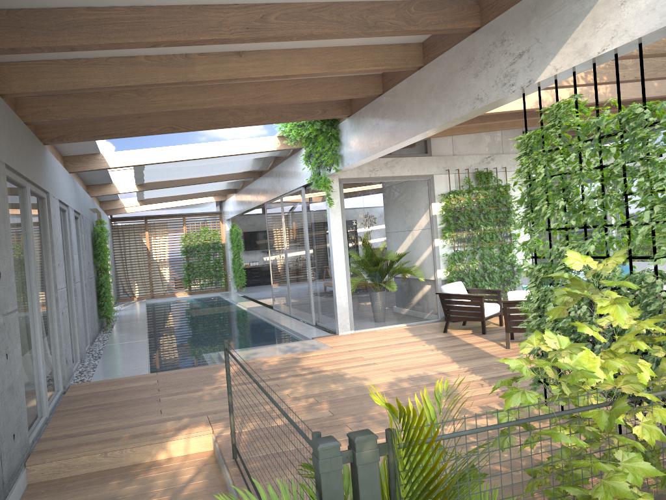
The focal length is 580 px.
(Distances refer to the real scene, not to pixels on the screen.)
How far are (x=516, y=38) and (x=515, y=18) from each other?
6.4 inches

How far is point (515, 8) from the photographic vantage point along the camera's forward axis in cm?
471

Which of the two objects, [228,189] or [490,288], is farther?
[228,189]

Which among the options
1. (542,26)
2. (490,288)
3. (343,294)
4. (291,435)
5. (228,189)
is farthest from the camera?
(228,189)

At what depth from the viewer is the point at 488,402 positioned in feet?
17.4

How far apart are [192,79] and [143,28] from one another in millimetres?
1213

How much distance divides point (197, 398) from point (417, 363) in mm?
2683

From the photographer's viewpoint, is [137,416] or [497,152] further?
[497,152]

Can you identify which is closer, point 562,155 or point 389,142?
point 562,155

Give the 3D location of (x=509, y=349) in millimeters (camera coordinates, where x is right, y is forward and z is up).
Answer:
(2318, 7570, -1302)

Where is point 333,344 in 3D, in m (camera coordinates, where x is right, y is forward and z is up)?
(0.02, 8.91, -1.46)

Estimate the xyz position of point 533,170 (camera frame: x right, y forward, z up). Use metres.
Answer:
(1.64, 4.70, 0.64)

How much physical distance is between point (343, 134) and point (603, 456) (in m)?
6.60

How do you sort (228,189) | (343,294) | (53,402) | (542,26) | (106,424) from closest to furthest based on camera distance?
(542,26) < (106,424) < (53,402) < (343,294) < (228,189)

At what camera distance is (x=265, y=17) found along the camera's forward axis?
4601mm

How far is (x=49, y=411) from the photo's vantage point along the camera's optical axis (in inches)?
242

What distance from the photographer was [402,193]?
1025 cm

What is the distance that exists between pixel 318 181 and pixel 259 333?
11.1ft

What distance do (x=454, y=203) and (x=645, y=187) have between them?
6579 mm

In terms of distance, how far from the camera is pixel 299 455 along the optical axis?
4362mm

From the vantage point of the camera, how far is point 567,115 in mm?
4322

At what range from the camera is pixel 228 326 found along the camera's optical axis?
498 inches

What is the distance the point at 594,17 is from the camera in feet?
12.9
